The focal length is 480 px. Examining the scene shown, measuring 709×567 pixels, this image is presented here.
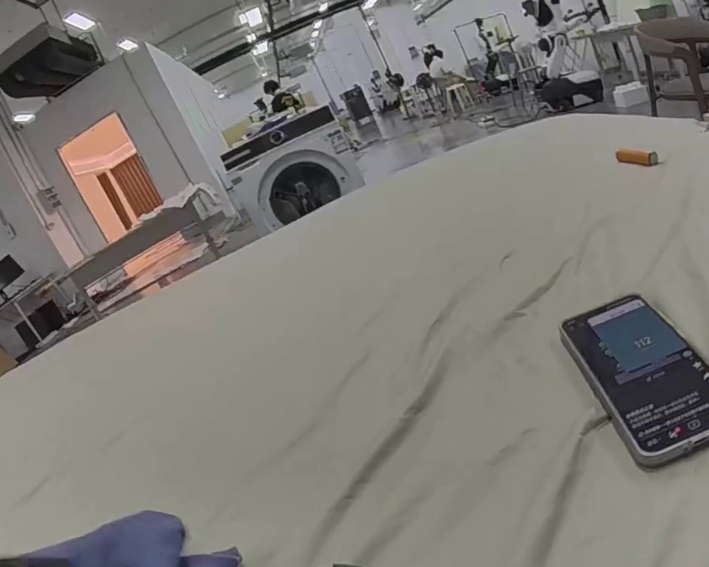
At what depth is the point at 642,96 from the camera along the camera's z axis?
3789mm

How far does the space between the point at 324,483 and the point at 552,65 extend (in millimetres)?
5308

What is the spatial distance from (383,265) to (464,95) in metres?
7.965

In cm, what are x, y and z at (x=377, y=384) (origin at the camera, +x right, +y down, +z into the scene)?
(2.0, 8.3, 39.0)

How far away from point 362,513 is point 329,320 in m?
0.299

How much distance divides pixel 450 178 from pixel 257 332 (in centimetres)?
54.6

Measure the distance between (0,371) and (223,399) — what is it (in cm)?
591.2

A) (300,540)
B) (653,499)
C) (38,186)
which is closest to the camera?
(653,499)

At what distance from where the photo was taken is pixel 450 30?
776.9cm

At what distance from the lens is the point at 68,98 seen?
20.089 ft

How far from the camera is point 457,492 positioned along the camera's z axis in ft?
0.829

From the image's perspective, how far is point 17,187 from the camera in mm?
5705

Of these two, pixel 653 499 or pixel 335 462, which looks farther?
pixel 335 462

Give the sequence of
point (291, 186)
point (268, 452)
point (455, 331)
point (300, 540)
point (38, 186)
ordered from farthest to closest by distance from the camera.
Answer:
point (38, 186)
point (291, 186)
point (455, 331)
point (268, 452)
point (300, 540)

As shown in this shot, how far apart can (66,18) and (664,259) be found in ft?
32.317

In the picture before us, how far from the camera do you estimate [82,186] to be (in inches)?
260.72

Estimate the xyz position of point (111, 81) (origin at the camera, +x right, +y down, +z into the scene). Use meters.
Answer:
(-3.529, -3.143, 6.224)

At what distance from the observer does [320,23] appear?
7.686 m

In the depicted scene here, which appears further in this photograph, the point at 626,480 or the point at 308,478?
the point at 308,478

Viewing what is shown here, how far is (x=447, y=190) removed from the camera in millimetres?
867

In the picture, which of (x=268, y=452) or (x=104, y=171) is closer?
(x=268, y=452)

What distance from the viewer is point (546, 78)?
462.5cm

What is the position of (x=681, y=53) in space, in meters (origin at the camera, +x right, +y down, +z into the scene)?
(1.359, -1.027, 1.591)
